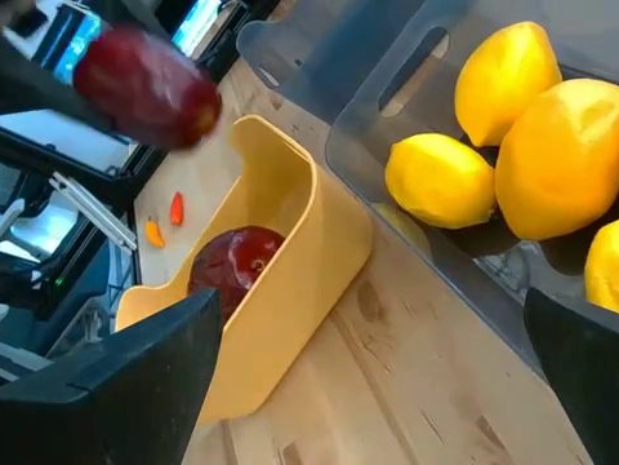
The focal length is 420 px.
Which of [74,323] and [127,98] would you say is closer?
[127,98]

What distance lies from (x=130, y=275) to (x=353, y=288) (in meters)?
0.395

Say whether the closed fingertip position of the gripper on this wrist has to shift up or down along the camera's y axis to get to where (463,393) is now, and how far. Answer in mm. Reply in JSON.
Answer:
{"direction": "down", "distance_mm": 65}

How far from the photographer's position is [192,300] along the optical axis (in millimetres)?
97

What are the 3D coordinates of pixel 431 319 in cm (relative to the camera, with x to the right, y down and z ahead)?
(7.2, 5.1, 24.1)

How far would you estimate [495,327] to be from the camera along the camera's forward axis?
0.212 meters

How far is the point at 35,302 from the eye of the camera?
0.734m

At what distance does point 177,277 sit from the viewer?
0.370 metres

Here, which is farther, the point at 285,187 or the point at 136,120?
the point at 285,187

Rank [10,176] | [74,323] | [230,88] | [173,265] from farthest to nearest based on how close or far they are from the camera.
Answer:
1. [10,176]
2. [74,323]
3. [230,88]
4. [173,265]

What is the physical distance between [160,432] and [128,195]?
64.0 cm

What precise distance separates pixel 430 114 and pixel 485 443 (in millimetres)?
183

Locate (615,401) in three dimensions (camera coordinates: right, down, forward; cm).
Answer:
(5.7, 3.1, 7.2)

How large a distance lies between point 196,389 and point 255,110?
0.440 metres

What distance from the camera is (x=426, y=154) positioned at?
0.219m

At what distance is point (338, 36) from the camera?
0.919ft

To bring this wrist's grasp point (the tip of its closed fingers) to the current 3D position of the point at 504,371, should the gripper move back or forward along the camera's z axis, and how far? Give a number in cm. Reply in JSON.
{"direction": "forward", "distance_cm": 9.4}

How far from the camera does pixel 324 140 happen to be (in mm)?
379

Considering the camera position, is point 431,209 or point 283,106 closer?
point 431,209

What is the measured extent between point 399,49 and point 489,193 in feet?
0.301

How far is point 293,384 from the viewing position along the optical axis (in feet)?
0.982

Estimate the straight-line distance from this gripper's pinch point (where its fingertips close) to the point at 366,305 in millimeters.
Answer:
173

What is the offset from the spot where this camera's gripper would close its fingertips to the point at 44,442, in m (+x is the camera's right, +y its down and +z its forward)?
(-0.052, 0.006, -0.055)

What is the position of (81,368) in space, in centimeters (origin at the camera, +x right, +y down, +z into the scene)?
(-3.5, 2.1, 6.7)

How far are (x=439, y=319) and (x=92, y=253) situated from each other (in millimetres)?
640

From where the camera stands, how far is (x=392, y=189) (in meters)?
0.235

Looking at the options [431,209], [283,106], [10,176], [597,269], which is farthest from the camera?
[10,176]
